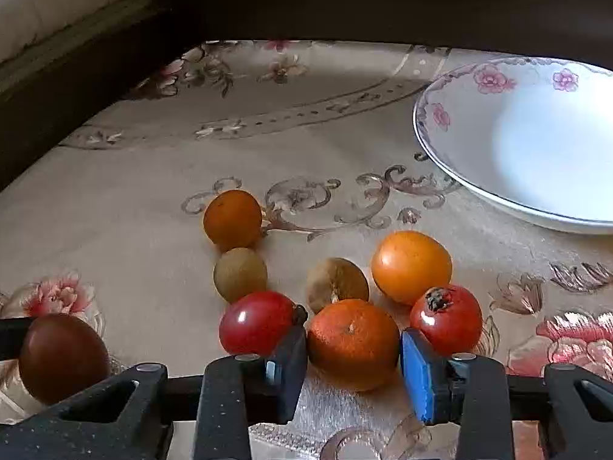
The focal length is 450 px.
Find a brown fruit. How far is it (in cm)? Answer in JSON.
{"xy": [336, 283], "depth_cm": 18.5}
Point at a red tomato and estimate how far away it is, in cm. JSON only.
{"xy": [257, 321], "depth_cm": 14.9}
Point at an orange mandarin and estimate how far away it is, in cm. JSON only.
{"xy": [353, 342], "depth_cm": 13.3}
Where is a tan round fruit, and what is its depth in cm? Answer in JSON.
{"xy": [241, 273], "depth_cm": 19.5}
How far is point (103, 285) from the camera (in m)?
0.215
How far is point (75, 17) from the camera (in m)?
0.343
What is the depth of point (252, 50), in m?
0.409
